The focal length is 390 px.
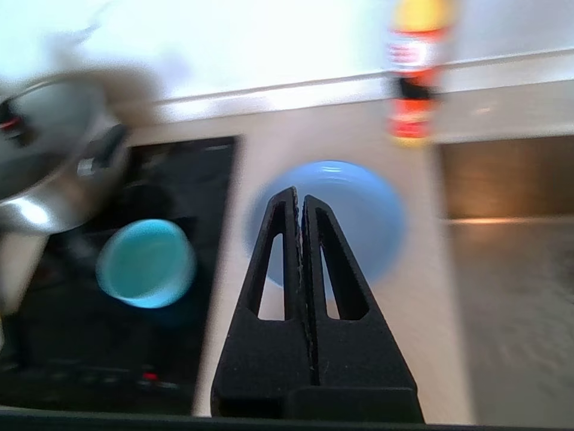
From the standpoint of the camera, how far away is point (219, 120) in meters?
0.691

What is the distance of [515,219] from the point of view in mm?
708

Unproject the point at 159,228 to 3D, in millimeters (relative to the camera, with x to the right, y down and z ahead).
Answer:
(-174, 18, 519)

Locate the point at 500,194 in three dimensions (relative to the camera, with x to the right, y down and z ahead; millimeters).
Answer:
(350, -34, 665)

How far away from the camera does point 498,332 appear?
0.631 m

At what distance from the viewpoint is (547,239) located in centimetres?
69.9

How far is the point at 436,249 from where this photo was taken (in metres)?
0.490

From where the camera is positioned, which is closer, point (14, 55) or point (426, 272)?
point (426, 272)

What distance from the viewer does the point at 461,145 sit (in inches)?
23.20

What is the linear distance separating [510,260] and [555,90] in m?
0.276

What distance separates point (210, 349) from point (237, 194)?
0.233 metres

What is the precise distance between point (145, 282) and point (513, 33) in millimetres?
618

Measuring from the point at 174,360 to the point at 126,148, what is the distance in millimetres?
378

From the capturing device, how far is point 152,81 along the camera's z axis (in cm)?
65.6

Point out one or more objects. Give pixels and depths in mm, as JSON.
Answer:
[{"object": "light-blue plate", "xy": [359, 203], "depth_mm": 538}, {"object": "steel pot", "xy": [42, 162], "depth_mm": 550}, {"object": "bowl", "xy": [146, 263], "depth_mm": 531}]

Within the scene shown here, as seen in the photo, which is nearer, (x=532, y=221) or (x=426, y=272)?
(x=426, y=272)

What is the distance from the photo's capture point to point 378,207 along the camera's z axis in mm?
525
